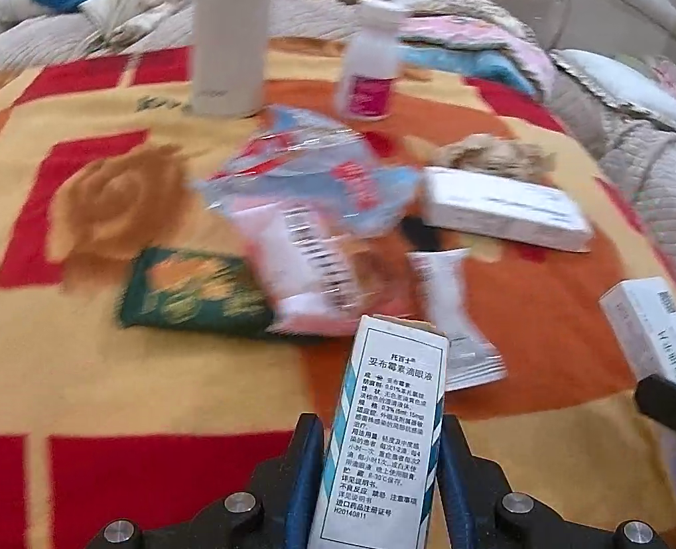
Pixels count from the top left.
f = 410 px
[request] Work out which of the spot at x=456, y=367 and the spot at x=474, y=150 is closer to the camera.
[reply] The spot at x=456, y=367
[request] What depth does the camera see the spot at x=225, y=99 at, in inches? No need to be exact.
[reply] ~12 inches
[request] Compare the spot at x=197, y=293 with the spot at x=226, y=159: which one is closer to the camera?
[reply] The spot at x=197, y=293
[request] depth of the spot at x=424, y=491
In inches, please. No need to be exact.
[reply] ~3 inches
[request] Taking depth into account, what's the distance between the spot at x=203, y=297 and the spot at x=424, y=491, in inches? No need to be exact.
[reply] ~5 inches
[request] I want to know how far the spot at x=203, y=297 is from the camera. In inches, please. No need to be exact.
[reply] ~7 inches
